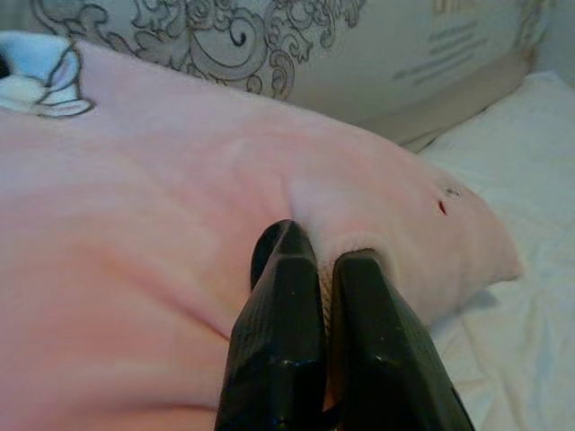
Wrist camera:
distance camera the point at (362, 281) Looks like 7.1 cm.
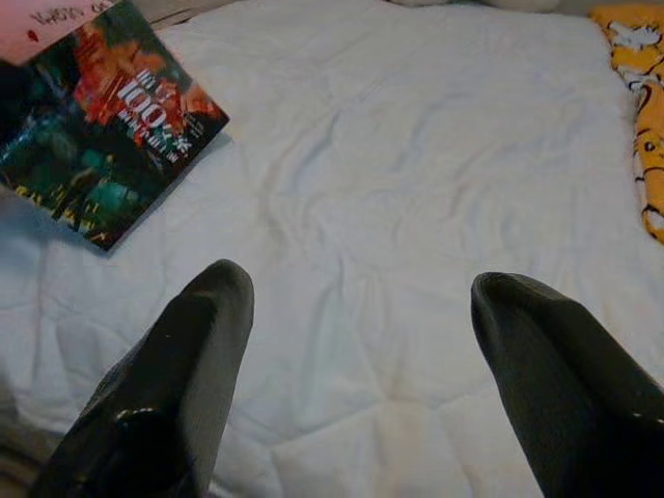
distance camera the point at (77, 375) Looks like 30.6 cm.
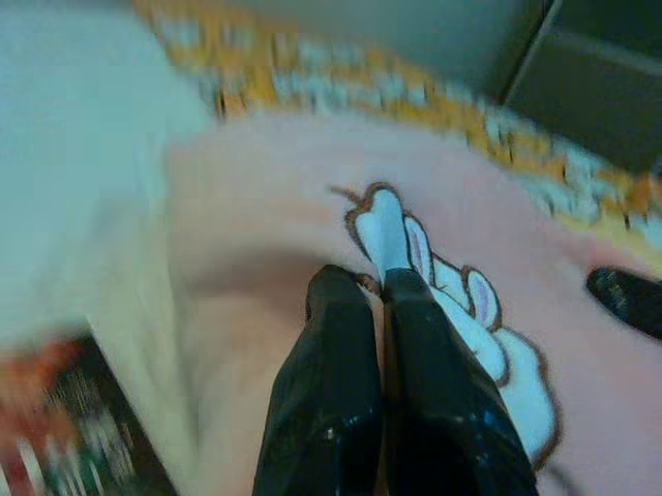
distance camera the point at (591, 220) Looks like 65.3 cm.
